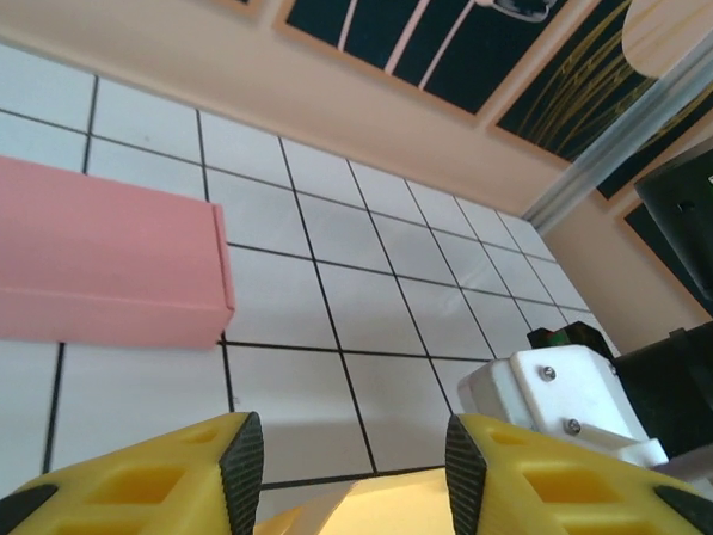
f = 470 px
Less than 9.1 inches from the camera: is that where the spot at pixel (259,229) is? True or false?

False.

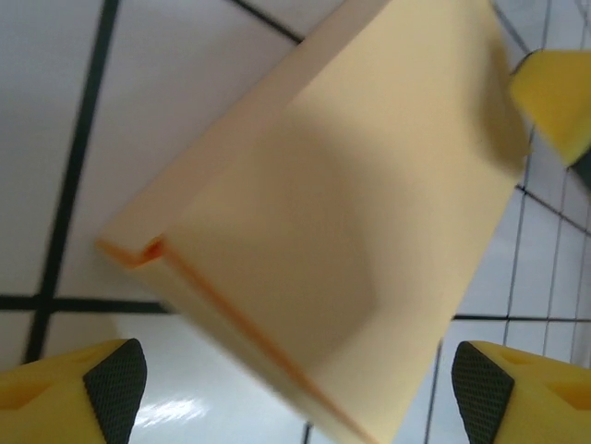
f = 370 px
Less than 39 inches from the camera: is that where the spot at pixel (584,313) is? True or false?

True.

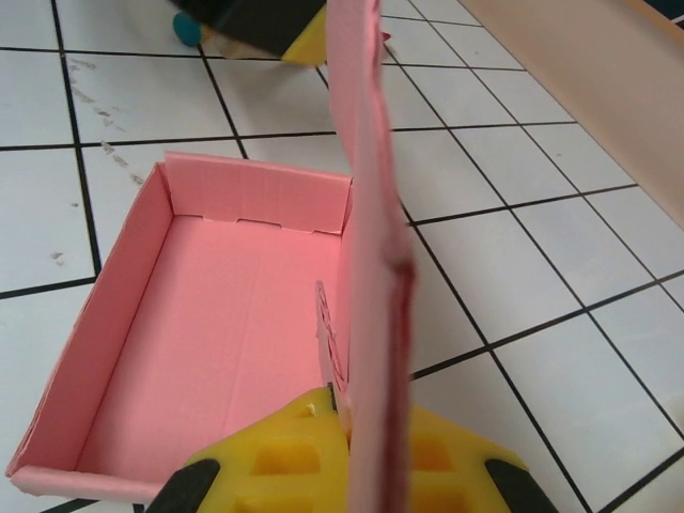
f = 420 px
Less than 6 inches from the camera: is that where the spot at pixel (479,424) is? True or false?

False.

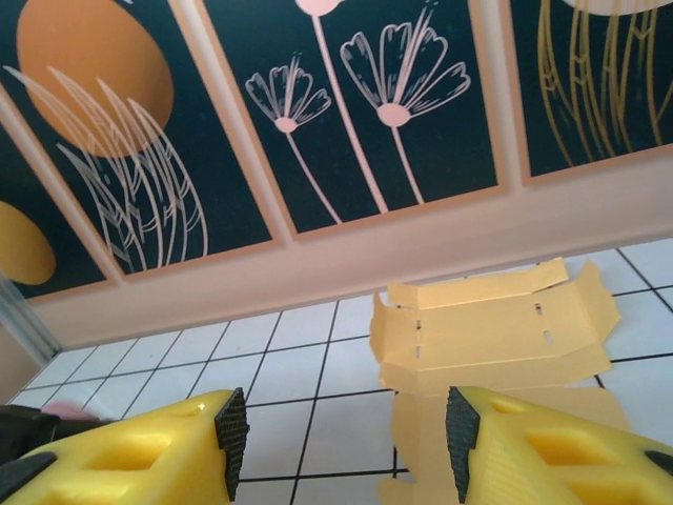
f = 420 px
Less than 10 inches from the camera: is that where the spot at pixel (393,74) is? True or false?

False.

